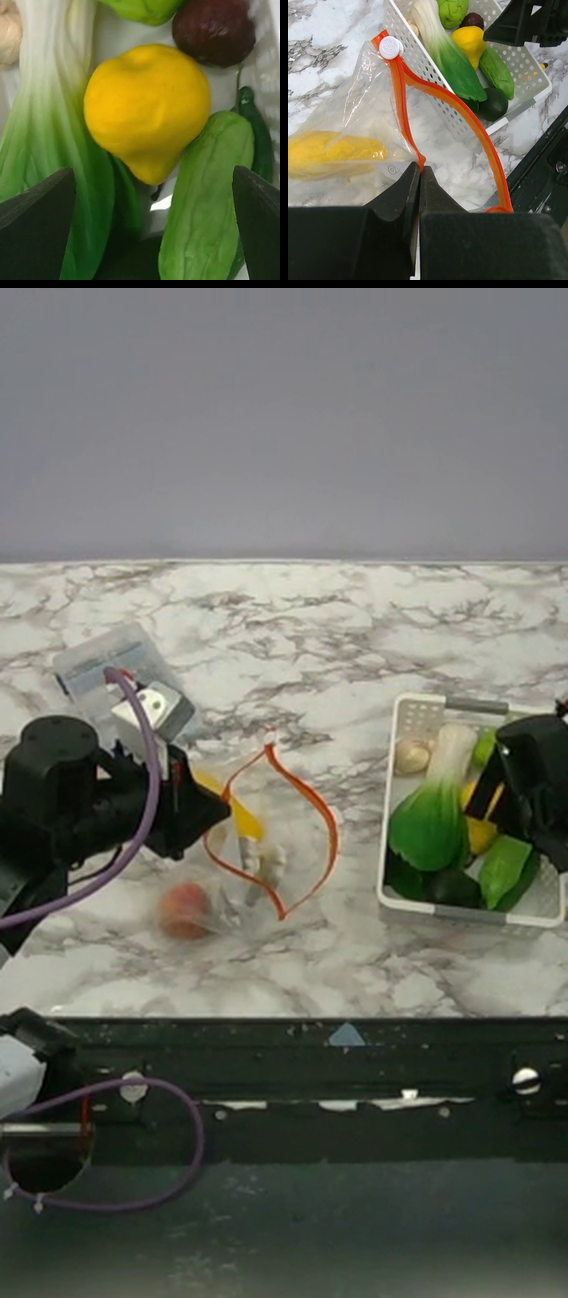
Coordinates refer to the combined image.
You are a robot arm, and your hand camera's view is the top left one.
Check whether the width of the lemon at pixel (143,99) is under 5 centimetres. No.
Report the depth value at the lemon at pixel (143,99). 17.1 centimetres.
